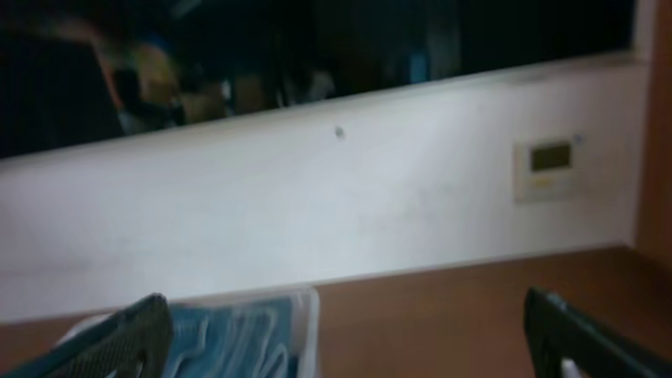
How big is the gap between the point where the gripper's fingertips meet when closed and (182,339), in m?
0.47

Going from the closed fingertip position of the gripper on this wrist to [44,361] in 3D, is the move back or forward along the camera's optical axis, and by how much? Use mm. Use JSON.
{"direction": "back", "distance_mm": 34}

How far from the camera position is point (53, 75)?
693 mm

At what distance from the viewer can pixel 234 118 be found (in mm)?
704

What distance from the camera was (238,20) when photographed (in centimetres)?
65.0

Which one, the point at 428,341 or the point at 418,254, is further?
the point at 418,254

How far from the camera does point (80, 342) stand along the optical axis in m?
0.07

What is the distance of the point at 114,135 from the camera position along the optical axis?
72.6 cm

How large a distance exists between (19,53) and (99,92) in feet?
0.55

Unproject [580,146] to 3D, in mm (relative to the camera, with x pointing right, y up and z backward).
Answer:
(484, 81, -661)

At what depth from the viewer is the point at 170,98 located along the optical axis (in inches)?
27.50

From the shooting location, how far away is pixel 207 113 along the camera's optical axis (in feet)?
2.31

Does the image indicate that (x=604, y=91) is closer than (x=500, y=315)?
No

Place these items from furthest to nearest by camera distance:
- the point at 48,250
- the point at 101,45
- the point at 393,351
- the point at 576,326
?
the point at 48,250 > the point at 101,45 > the point at 393,351 > the point at 576,326

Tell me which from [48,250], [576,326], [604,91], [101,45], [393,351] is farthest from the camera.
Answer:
[48,250]

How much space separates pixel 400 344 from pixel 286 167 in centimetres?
39.1

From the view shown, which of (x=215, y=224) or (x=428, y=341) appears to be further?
(x=215, y=224)

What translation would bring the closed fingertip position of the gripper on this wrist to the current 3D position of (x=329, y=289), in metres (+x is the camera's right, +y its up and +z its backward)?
(-0.008, -0.188, -0.652)

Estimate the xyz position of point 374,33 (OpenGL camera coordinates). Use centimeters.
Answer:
(7.9, 29.5, -64.7)

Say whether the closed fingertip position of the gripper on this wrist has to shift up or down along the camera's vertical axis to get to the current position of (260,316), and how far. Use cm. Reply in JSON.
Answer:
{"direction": "down", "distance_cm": 13.9}

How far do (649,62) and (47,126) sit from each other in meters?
1.20

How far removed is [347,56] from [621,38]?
1.694 feet

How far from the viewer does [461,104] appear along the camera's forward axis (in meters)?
0.65

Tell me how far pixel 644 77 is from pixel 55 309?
1363 mm

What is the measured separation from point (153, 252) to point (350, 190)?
469 millimetres

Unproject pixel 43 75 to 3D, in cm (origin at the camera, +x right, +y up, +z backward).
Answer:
(-59.5, 23.2, -69.4)

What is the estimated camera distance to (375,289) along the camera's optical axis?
2.359 feet
